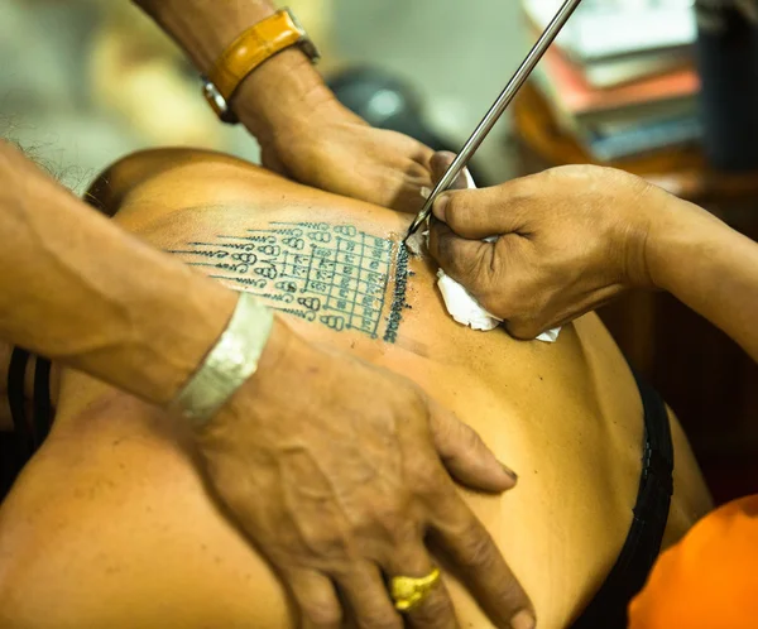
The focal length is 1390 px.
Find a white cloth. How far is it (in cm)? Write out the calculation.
Position in the image: (470, 305)
Endpoints: (427, 233), (545, 341)
Size in the image = √((545 − 427)² + (341 − 233)²) = 160 px
True size ≈ 8.3 cm
Depth = focal length × true size / size in the image = 1390 × 8.3 / 160 = 72.1 cm
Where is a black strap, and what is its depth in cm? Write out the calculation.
Position in the image: (42, 401)
Endpoints: (36, 450), (42, 358)
Size in the image = √((42 − 36)² + (450 − 358)²) = 92 px
True size ≈ 4.7 cm
Depth = focal length × true size / size in the image = 1390 × 4.7 / 92 = 71.0 cm
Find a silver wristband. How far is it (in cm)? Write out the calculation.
Position in the image: (226, 363)
Endpoints: (188, 419), (264, 306)
Size in the image = √((264 − 188)² + (419 − 306)²) = 136 px
True size ≈ 6.0 cm
Depth = focal length × true size / size in the image = 1390 × 6.0 / 136 = 61.3 cm
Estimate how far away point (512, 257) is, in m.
0.717
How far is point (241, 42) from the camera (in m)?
0.861
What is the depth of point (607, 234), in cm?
70.6
